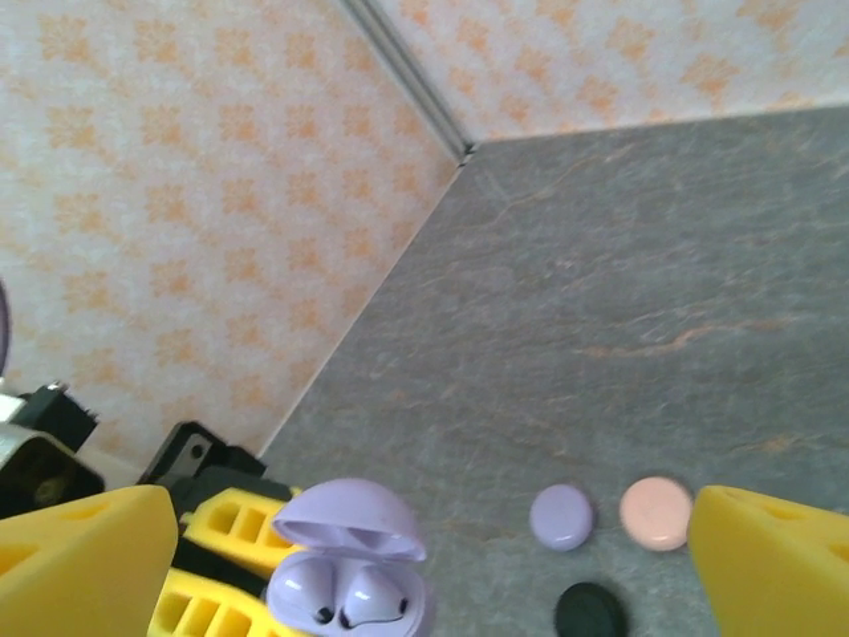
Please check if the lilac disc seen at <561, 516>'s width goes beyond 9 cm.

no

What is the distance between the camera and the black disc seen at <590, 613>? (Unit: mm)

345 mm

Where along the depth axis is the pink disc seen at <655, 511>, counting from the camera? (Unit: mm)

355 mm

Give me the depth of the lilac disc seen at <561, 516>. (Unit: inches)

15.4 in

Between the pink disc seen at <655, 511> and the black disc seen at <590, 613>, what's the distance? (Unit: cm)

8.1 cm

